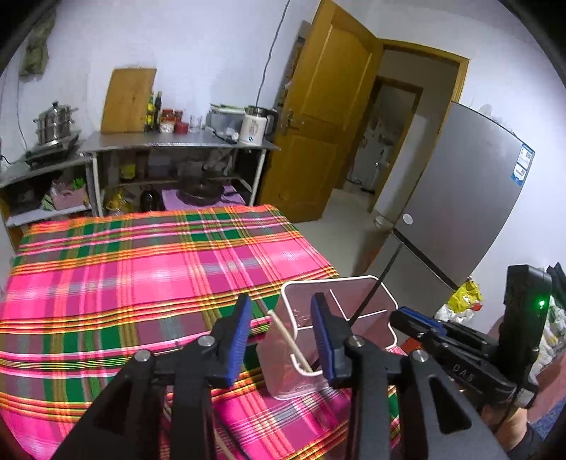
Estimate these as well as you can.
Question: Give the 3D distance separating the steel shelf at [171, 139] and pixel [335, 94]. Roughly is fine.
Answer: 1211 millimeters

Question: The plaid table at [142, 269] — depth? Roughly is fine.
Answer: 334 millimeters

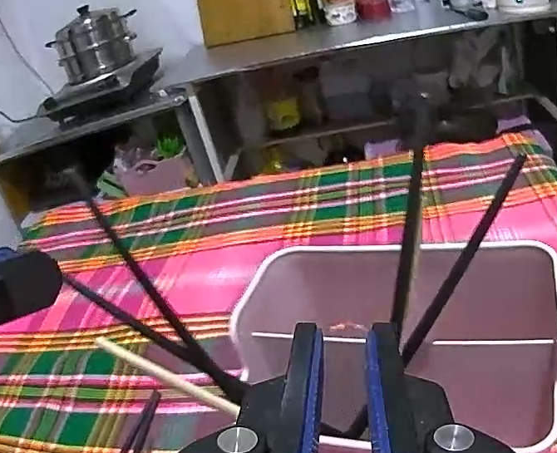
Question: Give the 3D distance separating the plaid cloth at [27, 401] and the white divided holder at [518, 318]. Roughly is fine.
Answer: 431 millimeters

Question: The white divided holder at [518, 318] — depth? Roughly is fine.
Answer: 234 millimeters

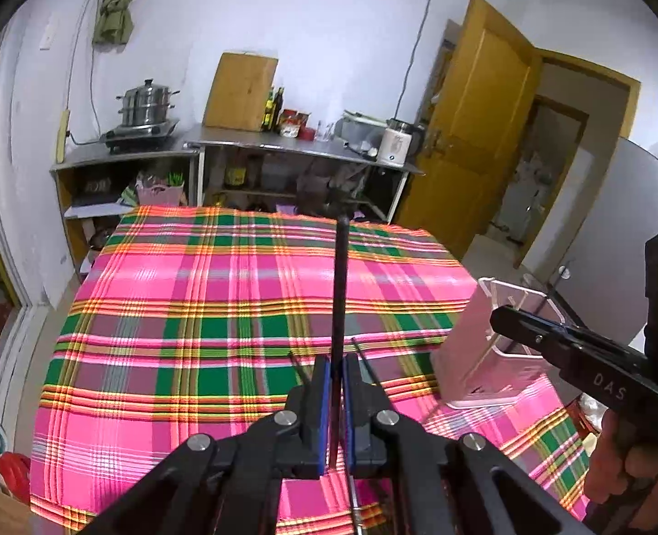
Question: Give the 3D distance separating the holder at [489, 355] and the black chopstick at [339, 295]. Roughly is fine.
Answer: 242 millimeters

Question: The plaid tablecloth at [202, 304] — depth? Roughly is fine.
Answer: 347 millimeters

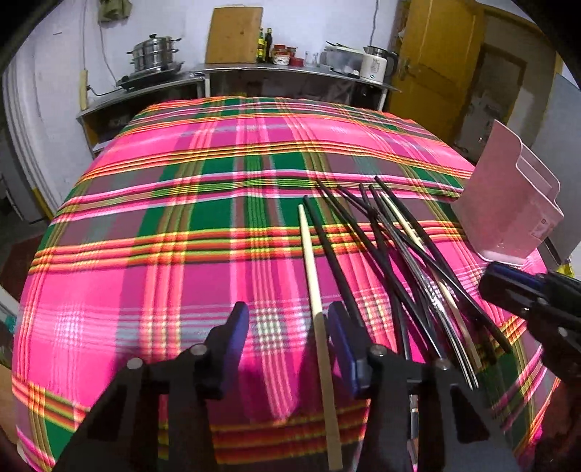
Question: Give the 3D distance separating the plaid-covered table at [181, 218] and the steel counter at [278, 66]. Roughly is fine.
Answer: 1191 millimeters

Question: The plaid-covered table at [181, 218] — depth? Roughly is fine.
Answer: 171 millimeters

